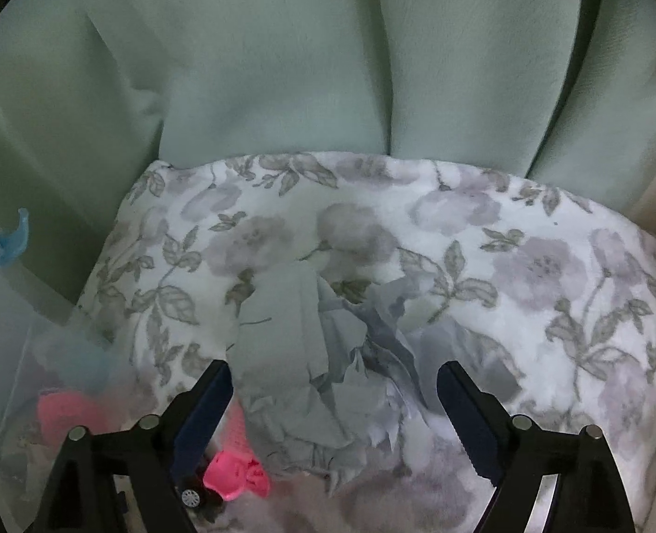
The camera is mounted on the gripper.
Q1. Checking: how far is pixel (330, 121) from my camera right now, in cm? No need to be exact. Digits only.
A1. 20

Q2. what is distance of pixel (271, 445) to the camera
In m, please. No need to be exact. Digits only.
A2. 0.09

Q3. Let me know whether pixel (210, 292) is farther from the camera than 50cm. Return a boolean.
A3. false

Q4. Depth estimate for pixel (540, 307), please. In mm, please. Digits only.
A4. 138

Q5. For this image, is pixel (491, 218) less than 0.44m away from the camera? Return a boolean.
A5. true

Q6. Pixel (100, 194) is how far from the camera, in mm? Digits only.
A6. 280

